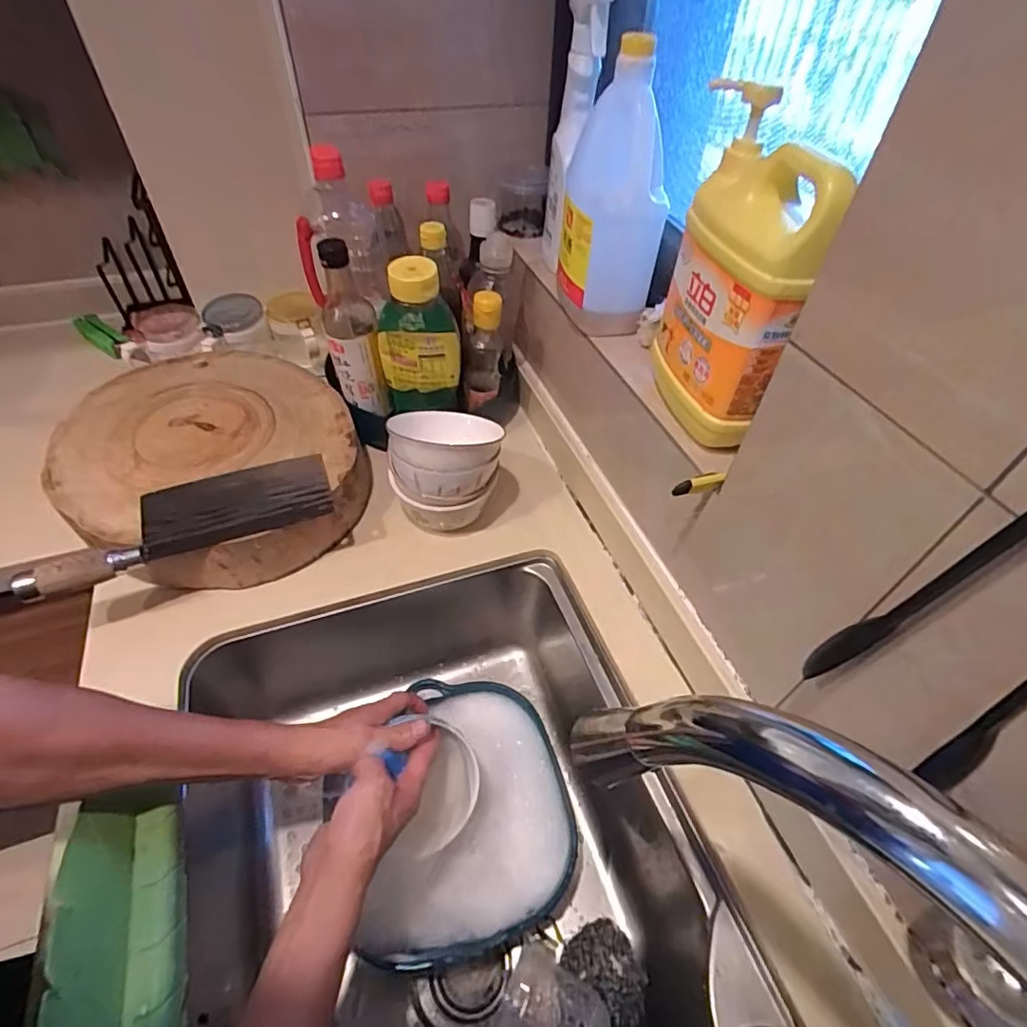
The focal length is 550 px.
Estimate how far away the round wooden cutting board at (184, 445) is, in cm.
67.6
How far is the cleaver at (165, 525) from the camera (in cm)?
56.7
